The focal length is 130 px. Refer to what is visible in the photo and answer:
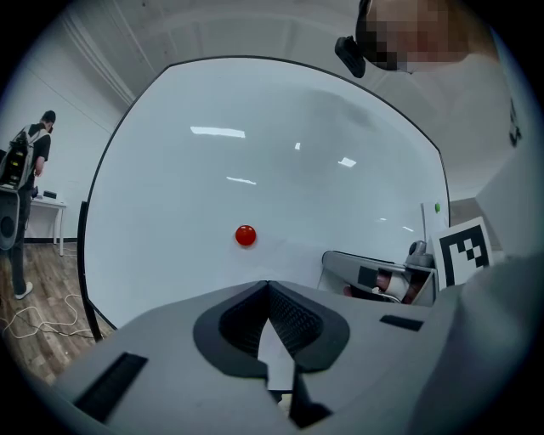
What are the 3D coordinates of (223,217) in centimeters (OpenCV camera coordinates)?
(-7.4, -0.1, 18.8)

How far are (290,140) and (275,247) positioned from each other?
182 millimetres

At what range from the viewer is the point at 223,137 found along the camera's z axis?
19.5 cm

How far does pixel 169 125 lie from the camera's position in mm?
190

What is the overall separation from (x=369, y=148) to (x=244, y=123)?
0.260 meters

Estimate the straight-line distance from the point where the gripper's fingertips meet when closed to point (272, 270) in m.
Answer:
0.084

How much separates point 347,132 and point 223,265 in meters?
0.339

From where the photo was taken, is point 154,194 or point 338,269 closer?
point 338,269

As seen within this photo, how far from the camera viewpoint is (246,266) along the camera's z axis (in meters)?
0.186

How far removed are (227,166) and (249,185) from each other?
5.0 cm

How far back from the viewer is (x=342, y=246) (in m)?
0.199

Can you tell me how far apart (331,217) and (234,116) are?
0.252 m

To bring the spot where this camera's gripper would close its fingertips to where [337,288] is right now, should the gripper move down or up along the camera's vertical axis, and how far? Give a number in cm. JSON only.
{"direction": "down", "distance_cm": 6.8}

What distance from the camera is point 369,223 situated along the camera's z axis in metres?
0.205

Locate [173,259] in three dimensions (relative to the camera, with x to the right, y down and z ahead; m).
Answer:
(-0.164, 0.070, 0.177)

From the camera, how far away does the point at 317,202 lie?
7.82 inches

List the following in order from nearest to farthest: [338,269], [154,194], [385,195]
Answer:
[338,269], [154,194], [385,195]

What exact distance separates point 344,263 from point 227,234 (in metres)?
0.169

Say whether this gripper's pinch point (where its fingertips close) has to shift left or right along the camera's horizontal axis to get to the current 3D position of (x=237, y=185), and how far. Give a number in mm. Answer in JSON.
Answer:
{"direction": "left", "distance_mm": 62}

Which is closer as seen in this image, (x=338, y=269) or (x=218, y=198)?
(x=338, y=269)

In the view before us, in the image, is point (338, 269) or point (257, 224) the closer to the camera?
point (338, 269)

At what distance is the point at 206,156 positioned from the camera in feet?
0.628

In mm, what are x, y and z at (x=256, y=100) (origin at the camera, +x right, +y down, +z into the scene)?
(-32, -236, 204)

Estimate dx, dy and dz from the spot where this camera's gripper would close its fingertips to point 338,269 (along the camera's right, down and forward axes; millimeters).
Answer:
(80, 16, 42)

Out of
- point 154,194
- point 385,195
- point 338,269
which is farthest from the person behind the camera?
point 385,195

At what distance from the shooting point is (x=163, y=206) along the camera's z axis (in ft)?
0.594

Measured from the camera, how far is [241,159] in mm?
195
